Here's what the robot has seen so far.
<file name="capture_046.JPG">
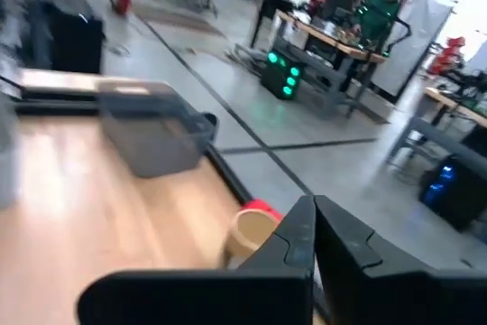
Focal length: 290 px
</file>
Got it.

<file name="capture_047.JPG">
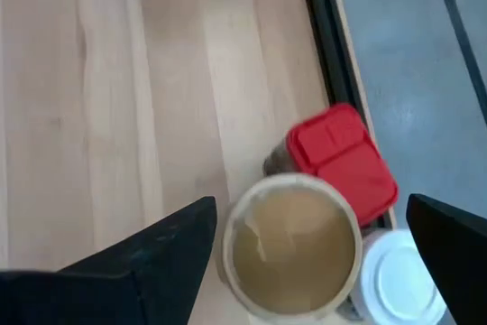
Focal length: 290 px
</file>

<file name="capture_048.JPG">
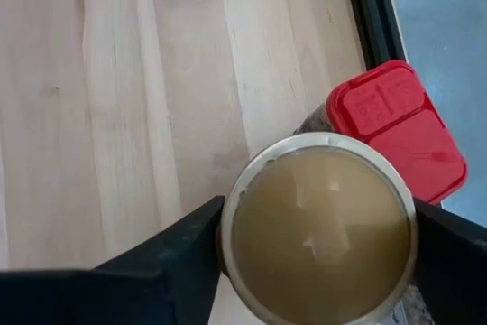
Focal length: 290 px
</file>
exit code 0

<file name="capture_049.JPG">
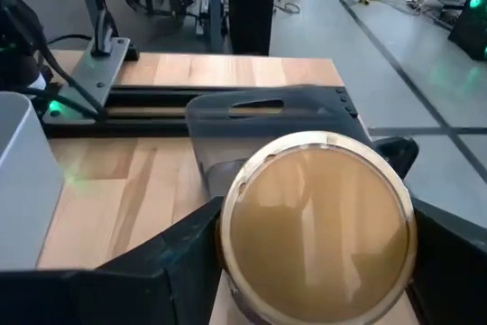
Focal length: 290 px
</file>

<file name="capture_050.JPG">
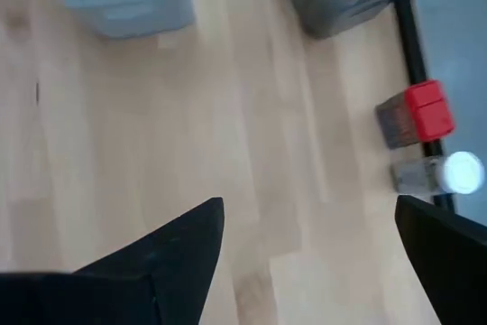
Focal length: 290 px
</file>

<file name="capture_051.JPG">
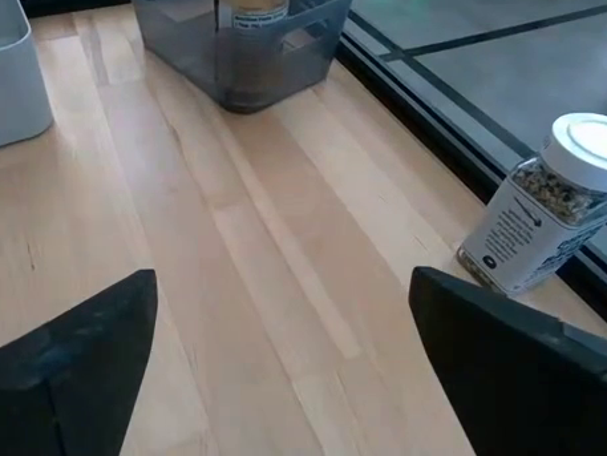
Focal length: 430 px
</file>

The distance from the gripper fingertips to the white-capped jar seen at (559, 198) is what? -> 18.3 cm
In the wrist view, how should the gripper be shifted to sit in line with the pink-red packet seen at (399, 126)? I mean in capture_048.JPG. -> Right: 4.0 cm and up: 2.6 cm
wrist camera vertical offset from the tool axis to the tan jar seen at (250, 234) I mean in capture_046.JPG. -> Down: 13.3 cm
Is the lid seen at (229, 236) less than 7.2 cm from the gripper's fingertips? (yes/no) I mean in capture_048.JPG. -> Yes
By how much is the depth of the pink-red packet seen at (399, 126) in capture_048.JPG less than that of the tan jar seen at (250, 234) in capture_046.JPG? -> 20.2 cm
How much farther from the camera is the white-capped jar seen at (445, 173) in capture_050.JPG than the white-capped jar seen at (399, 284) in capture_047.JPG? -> 17.6 cm
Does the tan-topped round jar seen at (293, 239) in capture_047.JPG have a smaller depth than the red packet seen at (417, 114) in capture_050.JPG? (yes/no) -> Yes
